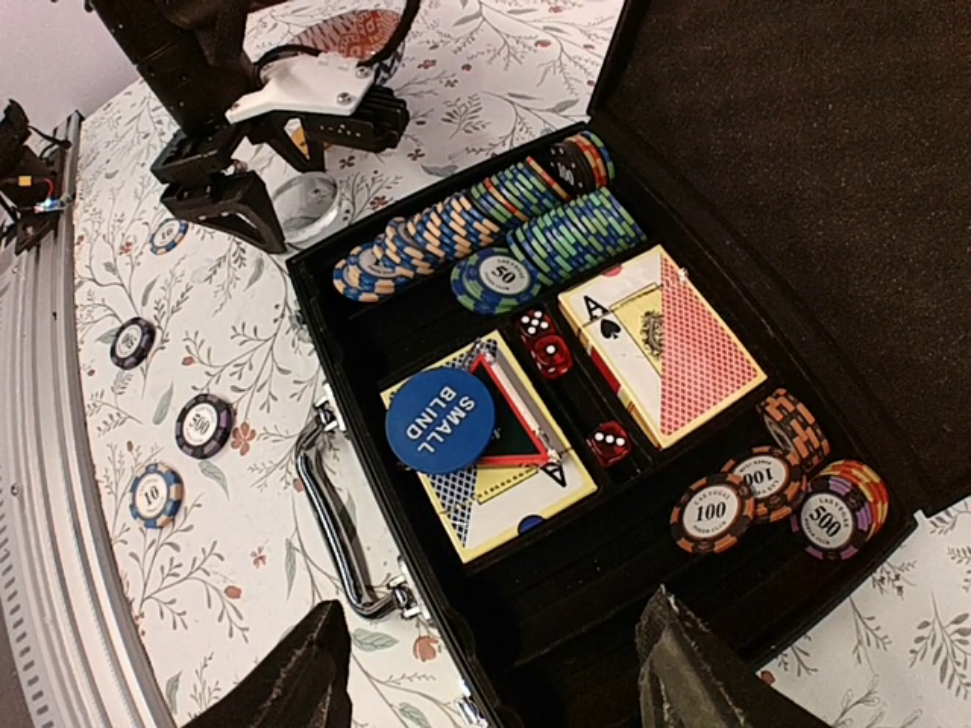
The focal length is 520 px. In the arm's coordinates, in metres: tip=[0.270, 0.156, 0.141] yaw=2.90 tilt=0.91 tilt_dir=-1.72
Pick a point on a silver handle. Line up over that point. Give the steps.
Silver handle: pixel (366, 602)
Going straight down, the gripper lands at: (530, 612)
Offset right in the image ≈ -0.077 m
Offset up in the image ≈ 0.003 m
Image right, in the arm's axes = (cos(yaw), sin(yaw)) = (cos(2.90), sin(2.90)) = (-0.971, 0.239)
Image up, in the arm's axes = (-sin(yaw), cos(yaw)) = (-0.239, -0.971)
Move = offset right × image right + offset up × image up = -0.077 × (-0.971, 0.239) + 0.003 × (-0.239, -0.971) = (0.074, -0.021) m
Goal = tip + move = (0.270, 0.156) + (0.074, -0.021) = (0.344, 0.135) m
Length of the move = √(0.074² + (-0.021)²) = 0.077 m
Lined up before moving (within 0.02 m)? 0.077 ≥ 0.02, so no
